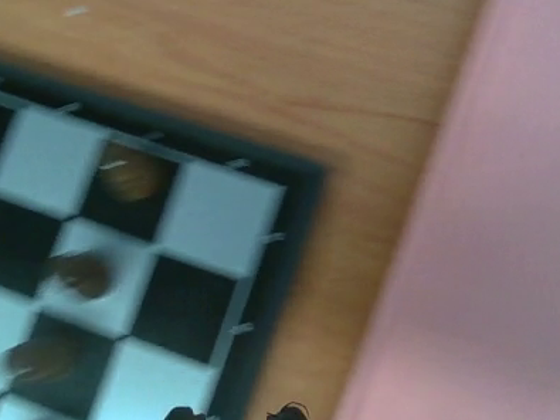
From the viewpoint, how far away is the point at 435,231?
0.202 m

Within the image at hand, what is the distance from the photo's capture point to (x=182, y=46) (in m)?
0.215

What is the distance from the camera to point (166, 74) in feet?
0.698

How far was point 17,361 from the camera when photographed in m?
0.151

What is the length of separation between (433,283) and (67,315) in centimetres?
12.6

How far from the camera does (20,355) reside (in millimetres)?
153

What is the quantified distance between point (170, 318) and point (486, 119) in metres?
0.133

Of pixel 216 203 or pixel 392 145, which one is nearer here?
pixel 216 203

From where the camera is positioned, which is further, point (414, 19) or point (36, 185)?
point (414, 19)

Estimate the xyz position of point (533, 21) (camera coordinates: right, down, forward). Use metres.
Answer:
(0.094, -0.070, 0.218)

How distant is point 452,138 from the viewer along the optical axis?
0.677ft

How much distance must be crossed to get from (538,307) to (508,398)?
3.3 cm

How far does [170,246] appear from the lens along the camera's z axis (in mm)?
184

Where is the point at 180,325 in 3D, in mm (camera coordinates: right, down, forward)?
(-33, 38, 179)

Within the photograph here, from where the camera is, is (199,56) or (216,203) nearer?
(216,203)

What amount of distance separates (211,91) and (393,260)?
3.61 inches

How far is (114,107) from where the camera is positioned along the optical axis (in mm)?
193

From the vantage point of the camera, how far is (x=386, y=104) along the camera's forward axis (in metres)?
0.213

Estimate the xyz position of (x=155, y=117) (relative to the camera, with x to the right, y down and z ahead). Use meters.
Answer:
(-0.044, -0.032, 0.193)

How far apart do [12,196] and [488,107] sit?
17.3 cm

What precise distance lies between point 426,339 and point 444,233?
3.8 cm
